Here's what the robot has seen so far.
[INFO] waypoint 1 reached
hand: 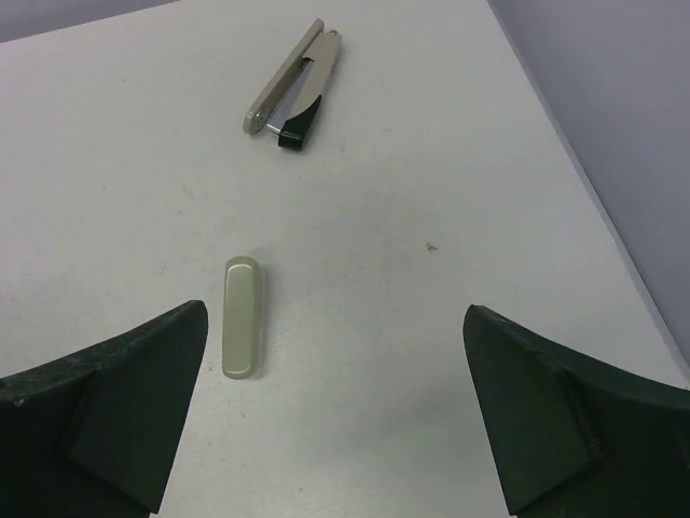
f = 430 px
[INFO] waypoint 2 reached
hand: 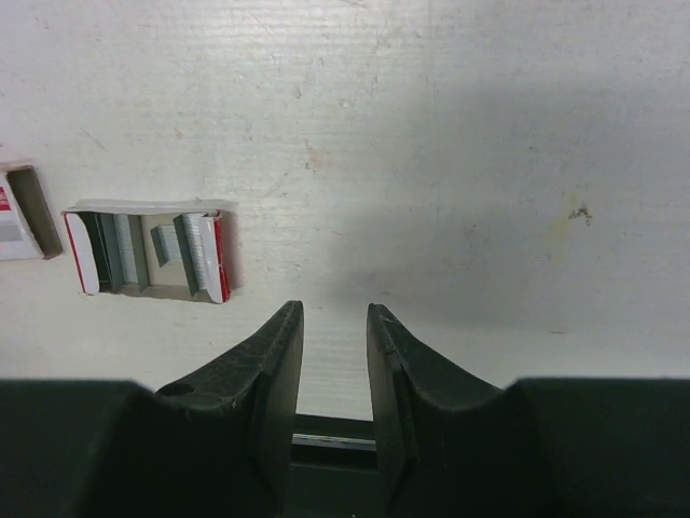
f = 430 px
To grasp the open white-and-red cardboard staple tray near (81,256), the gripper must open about 4.3 centimetres.
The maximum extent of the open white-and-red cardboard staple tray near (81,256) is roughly 7.0 centimetres.
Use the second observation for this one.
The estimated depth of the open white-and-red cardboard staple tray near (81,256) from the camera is 18.0 centimetres.
